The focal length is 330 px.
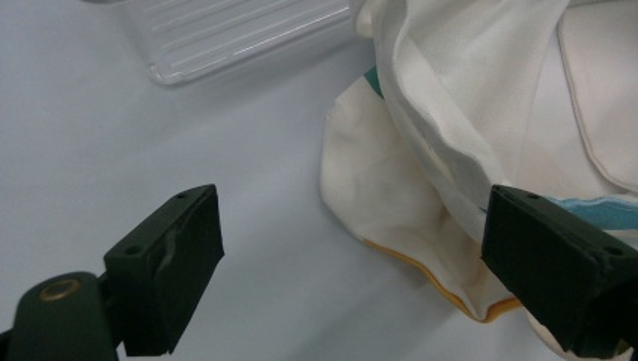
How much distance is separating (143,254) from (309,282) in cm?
12.7

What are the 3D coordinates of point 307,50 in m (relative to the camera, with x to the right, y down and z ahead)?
(-0.006, -0.073, 0.183)

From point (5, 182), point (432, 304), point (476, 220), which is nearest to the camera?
point (476, 220)

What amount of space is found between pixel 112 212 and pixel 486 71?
194mm

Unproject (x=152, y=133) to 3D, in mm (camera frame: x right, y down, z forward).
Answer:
(-85, -24, 166)

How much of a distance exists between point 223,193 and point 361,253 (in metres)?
0.083

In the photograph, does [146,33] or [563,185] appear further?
[563,185]

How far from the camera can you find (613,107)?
22.1 cm

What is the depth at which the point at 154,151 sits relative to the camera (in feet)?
0.544

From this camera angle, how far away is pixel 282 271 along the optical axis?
0.176 meters

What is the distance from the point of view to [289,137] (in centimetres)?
18.0

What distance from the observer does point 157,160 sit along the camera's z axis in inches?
6.53

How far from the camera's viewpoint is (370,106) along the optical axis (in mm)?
173

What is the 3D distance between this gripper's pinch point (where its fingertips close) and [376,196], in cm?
6.5

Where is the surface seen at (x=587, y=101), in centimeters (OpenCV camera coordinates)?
(18.1, -5.3, 21.8)

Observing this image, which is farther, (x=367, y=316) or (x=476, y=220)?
(x=367, y=316)

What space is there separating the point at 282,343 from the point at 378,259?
7.0 centimetres

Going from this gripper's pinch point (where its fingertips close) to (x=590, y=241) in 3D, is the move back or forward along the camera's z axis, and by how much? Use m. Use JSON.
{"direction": "back", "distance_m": 0.047}

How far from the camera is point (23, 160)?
0.507ft

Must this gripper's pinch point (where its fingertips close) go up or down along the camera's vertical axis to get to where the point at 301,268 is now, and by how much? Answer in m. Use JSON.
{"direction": "down", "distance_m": 0.040}

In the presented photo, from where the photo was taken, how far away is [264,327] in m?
0.173

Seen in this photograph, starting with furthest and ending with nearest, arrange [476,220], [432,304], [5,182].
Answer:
[432,304]
[5,182]
[476,220]

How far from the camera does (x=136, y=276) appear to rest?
2.46 inches

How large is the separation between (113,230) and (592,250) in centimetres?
18.4

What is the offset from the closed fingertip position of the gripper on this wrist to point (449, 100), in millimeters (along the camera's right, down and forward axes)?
(46, -42, 26)

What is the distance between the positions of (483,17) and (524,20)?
0.019 meters
